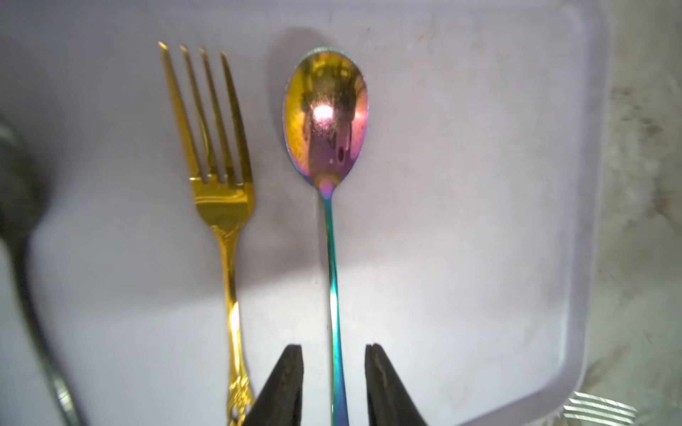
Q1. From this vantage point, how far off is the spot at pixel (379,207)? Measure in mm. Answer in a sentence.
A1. Along the camera's viewing axis, the spot at pixel (379,207) is 129 mm out.

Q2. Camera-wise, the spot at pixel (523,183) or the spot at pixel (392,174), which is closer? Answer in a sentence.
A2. In this photo, of the spot at pixel (523,183) and the spot at pixel (392,174), the one closer to the camera is the spot at pixel (392,174).

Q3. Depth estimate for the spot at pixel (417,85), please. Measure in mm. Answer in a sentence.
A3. Relative to the camera, the spot at pixel (417,85) sits at a depth of 124 mm.

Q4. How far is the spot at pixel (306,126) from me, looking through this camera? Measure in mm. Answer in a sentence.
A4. The camera sees the spot at pixel (306,126) at a depth of 99 mm.

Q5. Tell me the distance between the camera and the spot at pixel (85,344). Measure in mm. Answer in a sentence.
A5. The camera's distance to the spot at pixel (85,344) comes out to 106 mm.

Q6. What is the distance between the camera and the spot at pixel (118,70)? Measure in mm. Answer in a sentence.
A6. The depth at the spot at pixel (118,70) is 94 mm.

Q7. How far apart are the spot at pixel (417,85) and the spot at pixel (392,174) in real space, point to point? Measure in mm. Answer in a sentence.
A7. distance from the spot at pixel (417,85) to the spot at pixel (392,174) is roughly 45 mm

